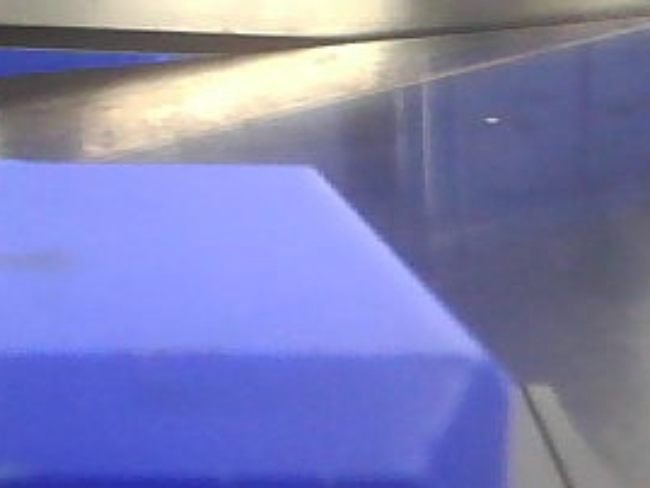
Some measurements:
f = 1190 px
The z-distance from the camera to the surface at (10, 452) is 6.6 centimeters.
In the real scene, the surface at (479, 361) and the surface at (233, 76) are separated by 57.6 centimeters, point to point.
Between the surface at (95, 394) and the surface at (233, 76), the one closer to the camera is the surface at (95, 394).
